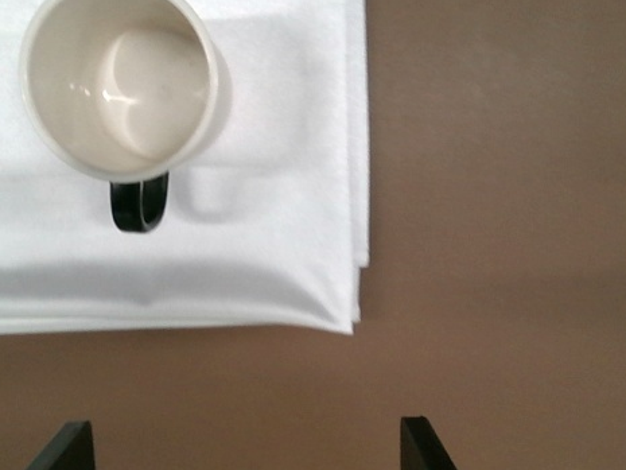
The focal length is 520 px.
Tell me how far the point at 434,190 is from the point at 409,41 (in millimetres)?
93

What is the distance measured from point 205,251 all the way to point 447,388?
7.40 inches

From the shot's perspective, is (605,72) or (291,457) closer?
(605,72)

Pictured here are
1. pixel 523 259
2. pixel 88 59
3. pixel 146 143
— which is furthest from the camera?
pixel 523 259

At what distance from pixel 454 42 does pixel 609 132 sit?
0.11 metres

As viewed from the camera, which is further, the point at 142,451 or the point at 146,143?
the point at 142,451

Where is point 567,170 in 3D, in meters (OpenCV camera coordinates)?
(0.159, -0.041, 0.335)

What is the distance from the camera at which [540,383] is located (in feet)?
1.18

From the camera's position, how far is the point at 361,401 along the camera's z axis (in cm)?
36.0

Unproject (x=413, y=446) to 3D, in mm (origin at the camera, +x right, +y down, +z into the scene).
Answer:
(26, 54, 133)

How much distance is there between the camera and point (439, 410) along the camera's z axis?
0.36 meters

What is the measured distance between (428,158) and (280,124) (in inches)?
3.74

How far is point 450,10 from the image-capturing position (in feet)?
1.04

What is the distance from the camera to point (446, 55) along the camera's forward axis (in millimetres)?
321

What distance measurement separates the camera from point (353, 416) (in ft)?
1.19

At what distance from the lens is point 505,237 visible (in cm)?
34.2

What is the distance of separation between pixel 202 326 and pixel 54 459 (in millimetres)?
227

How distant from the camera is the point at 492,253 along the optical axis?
343 mm

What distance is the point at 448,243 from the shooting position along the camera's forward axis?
0.34 metres

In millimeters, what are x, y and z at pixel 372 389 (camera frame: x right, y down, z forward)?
(40, 106, 358)

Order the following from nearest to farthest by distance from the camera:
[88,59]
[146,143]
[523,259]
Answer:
[88,59] → [146,143] → [523,259]

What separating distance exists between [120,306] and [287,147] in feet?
0.49

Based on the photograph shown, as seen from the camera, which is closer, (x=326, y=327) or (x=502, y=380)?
(x=326, y=327)
